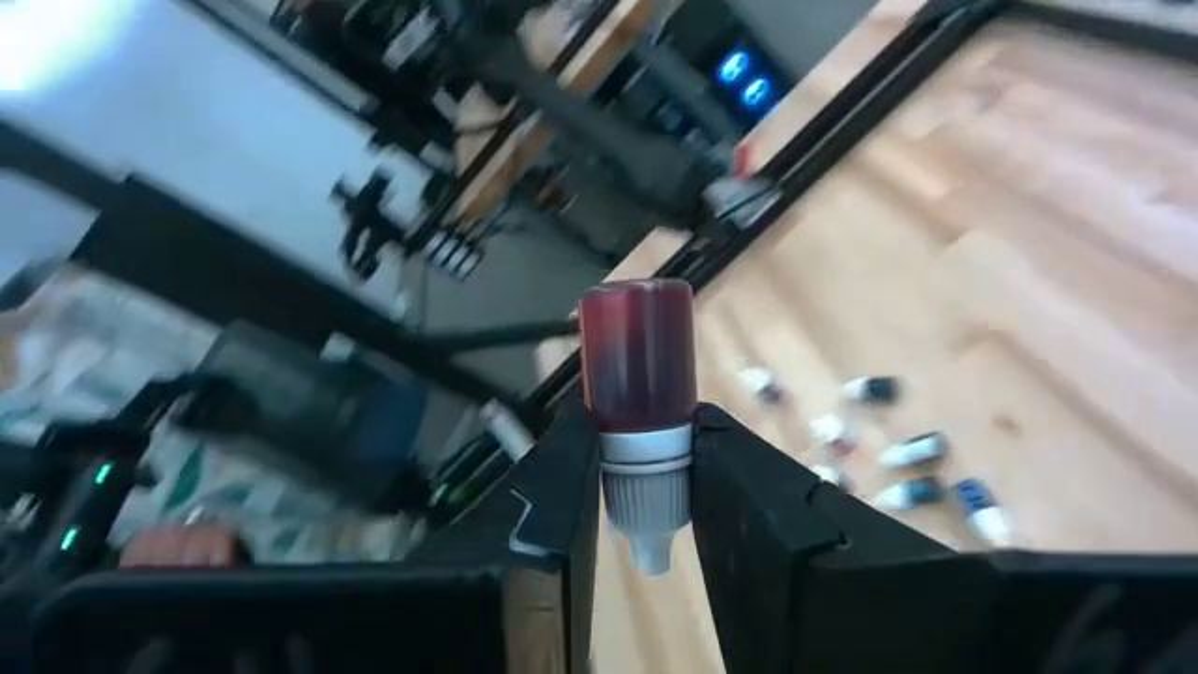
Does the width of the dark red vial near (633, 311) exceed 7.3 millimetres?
Yes

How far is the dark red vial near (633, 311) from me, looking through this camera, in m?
0.095 metres

